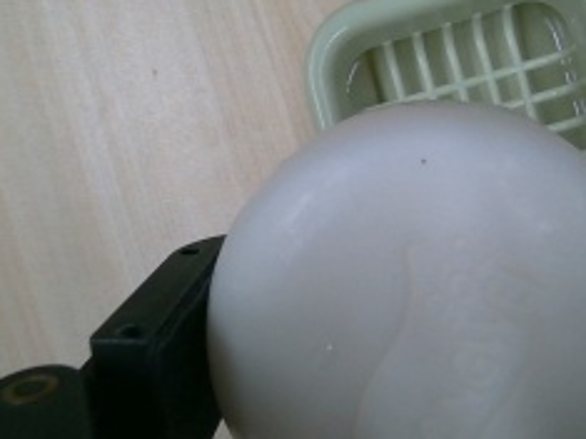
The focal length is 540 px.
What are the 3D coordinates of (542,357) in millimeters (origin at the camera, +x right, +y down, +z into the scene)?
(31, 17, 63)

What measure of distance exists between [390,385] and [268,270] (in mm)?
21

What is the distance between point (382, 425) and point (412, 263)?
2.1 centimetres

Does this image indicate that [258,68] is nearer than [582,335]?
No

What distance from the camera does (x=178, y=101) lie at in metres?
0.187

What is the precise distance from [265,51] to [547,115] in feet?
0.299

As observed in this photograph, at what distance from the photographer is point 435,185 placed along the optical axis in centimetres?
6.4

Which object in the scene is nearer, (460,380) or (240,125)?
(460,380)

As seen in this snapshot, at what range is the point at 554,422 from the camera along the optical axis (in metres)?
0.064

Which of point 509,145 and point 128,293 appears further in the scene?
point 128,293

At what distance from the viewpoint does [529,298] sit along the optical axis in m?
0.062

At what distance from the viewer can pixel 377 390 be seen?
6.6 centimetres

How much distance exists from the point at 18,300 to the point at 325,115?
0.423 feet

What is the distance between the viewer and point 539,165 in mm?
65

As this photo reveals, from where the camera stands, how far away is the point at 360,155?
2.64 inches

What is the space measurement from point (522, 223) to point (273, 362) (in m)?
0.036

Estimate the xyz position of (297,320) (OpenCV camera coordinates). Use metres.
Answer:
(0.001, 0.013, 0.068)

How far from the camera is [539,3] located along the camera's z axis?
0.494ft

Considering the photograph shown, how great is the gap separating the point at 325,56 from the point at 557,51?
7.1 cm

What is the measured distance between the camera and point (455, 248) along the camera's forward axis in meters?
0.063

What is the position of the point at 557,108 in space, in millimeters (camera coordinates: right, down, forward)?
(75, -32, 146)
